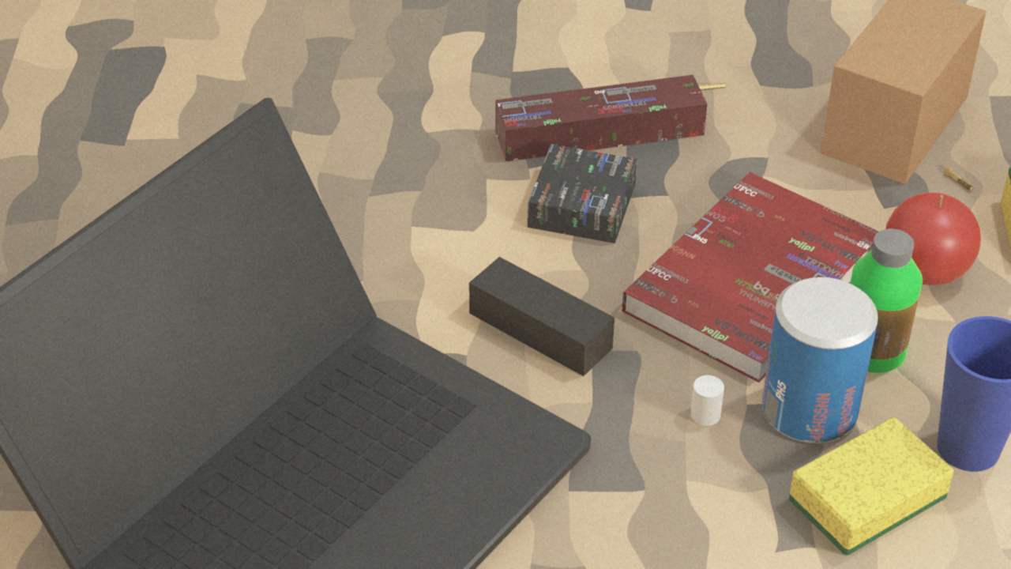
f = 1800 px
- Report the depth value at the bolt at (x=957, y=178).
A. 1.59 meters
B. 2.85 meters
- A. 1.59 meters
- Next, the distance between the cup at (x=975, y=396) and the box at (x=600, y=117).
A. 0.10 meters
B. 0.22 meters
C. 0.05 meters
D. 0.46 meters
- D. 0.46 meters
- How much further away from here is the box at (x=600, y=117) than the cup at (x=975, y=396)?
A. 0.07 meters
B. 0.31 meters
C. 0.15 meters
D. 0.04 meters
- B. 0.31 meters
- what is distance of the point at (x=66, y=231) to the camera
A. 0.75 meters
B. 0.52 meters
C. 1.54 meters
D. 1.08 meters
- C. 1.54 meters
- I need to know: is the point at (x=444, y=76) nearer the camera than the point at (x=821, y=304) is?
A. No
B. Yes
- A. No
